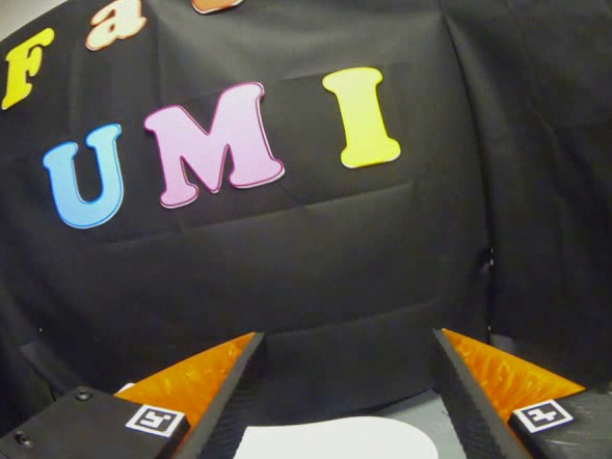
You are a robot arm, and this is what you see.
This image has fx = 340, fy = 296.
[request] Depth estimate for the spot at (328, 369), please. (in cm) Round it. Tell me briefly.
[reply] Estimated at 105 cm.
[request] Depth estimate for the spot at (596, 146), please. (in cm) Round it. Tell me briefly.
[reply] Estimated at 48 cm.
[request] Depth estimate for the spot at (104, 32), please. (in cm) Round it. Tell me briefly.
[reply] Estimated at 81 cm.
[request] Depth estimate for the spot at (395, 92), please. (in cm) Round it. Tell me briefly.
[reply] Estimated at 86 cm.
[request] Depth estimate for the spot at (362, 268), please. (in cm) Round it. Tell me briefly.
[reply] Estimated at 96 cm.
